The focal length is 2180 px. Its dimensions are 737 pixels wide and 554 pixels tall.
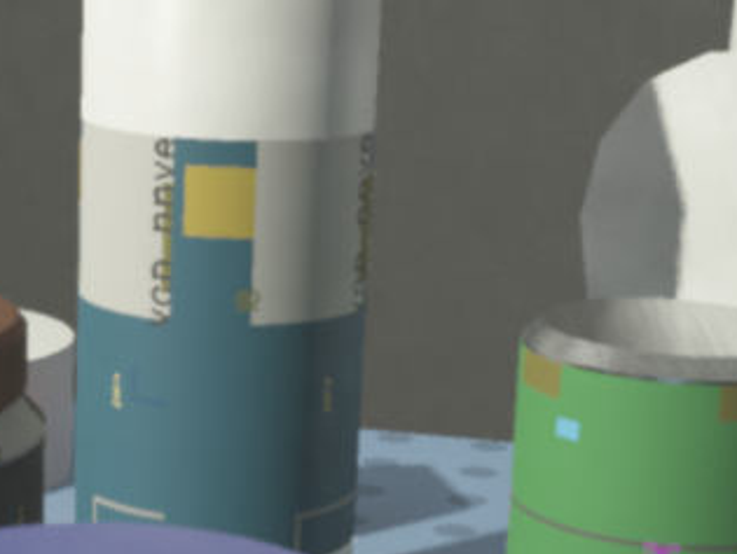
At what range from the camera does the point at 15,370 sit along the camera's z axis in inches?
15.07

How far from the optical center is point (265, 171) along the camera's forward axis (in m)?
0.534

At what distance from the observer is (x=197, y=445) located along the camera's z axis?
0.546 metres

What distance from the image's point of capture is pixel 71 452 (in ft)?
2.544

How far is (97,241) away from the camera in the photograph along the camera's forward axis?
552 mm

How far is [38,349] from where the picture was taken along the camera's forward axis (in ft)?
2.439

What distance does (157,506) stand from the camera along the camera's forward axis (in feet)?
1.808
